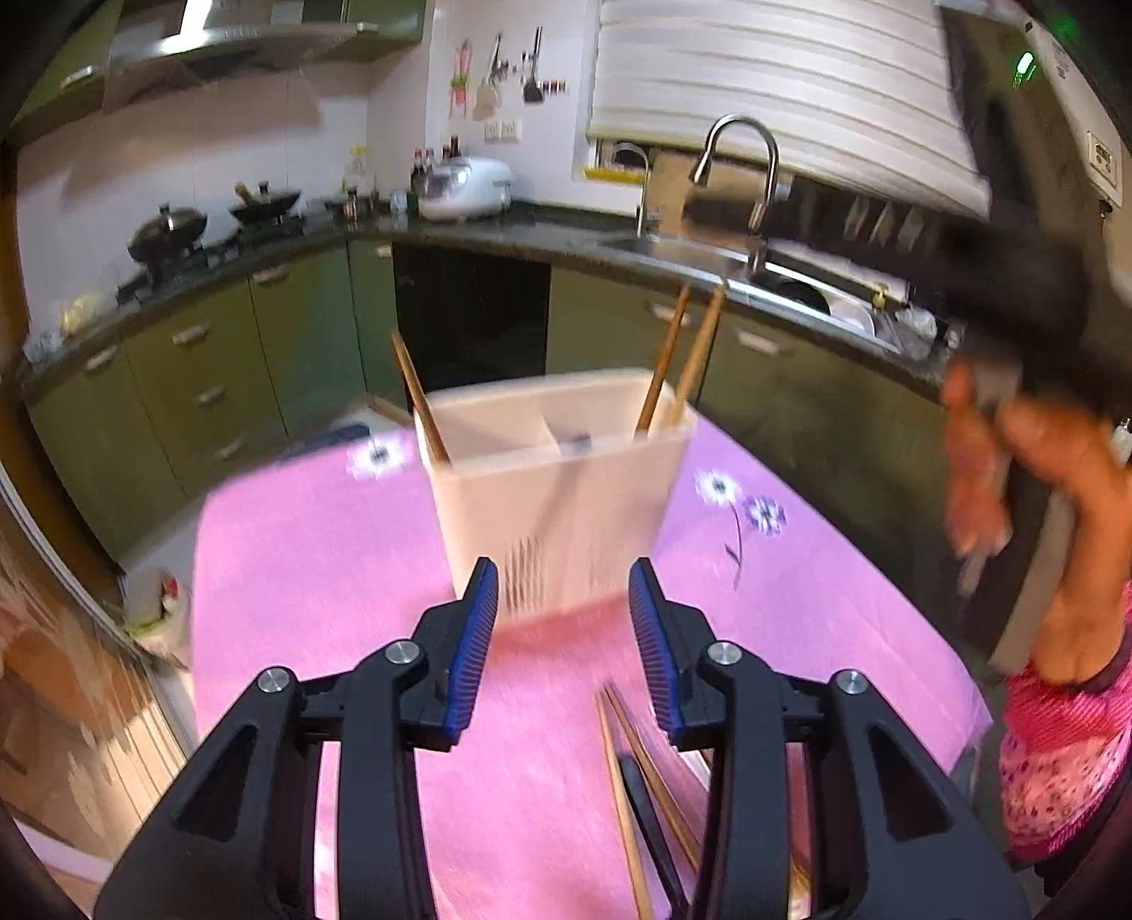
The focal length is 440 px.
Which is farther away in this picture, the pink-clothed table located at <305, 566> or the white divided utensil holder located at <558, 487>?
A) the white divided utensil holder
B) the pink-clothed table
B
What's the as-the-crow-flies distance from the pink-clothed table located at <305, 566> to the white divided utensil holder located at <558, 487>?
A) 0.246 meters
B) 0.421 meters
A
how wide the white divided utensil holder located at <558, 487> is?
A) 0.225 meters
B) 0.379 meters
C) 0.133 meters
C
